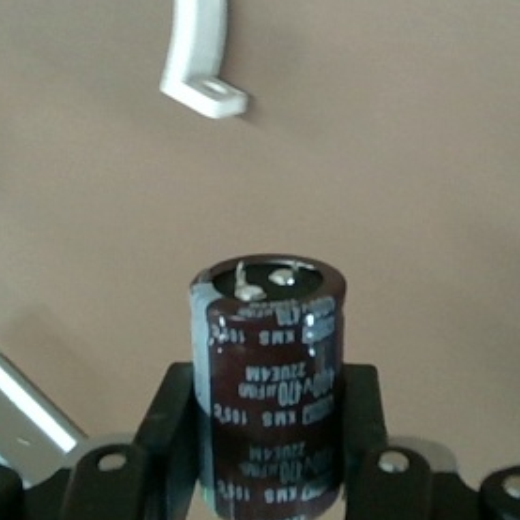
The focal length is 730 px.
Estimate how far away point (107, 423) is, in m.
0.374
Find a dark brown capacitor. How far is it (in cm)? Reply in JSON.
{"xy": [265, 308], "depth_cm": 13.0}
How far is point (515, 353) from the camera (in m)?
0.299
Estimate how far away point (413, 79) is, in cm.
28.4
